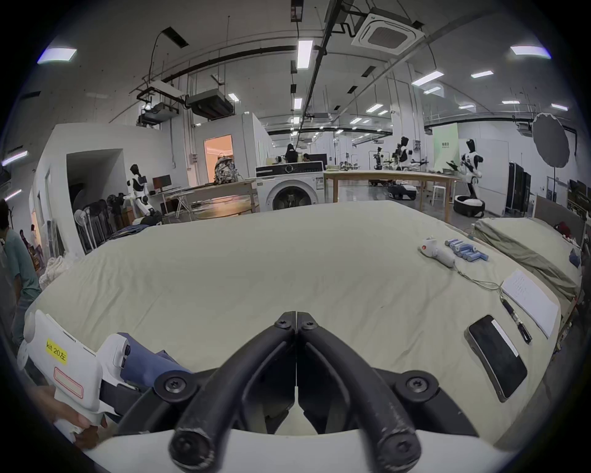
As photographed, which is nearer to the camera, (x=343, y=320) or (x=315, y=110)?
(x=343, y=320)

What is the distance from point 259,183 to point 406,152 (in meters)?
3.64

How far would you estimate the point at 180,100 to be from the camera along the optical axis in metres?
3.57

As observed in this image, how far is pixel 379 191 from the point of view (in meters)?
5.30

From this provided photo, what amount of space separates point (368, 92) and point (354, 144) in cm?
271.6

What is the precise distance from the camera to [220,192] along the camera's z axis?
5.037 ft

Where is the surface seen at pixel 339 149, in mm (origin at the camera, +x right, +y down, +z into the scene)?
(2009, -3993, 7225)

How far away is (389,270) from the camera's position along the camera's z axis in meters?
0.37

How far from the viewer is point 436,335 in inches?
7.31

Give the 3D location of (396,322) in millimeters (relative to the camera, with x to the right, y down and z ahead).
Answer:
(165, 141, 235)

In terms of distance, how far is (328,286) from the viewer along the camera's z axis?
346mm

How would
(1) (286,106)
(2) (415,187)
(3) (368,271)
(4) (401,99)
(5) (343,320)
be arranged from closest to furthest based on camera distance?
(5) (343,320), (3) (368,271), (2) (415,187), (4) (401,99), (1) (286,106)

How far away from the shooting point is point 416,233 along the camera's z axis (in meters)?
0.54

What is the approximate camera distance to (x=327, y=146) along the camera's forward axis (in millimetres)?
7256

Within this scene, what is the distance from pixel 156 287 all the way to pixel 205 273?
0.15 metres

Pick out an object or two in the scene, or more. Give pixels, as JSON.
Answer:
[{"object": "notepad", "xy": [531, 301]}, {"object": "pen", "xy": [518, 321]}, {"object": "dark phone", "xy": [497, 356]}, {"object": "shirt", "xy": [144, 362]}]

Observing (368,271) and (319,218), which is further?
(319,218)

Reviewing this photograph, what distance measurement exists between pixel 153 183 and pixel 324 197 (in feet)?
16.87
